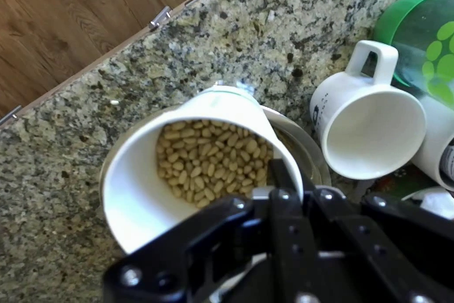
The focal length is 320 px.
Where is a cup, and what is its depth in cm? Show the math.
Pixel: (368, 116)
Opposite edges: (345, 70), (391, 171)
Size in the image = sqrt((391 - 345)^2 + (171 - 70)^2) = 111 px
True size ≈ 11.3 cm
Depth = focal length * true size / size in the image = 320 * 11.3 / 111 = 32.6 cm
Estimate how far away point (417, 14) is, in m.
0.275
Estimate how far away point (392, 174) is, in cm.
36.4
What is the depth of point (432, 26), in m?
0.252
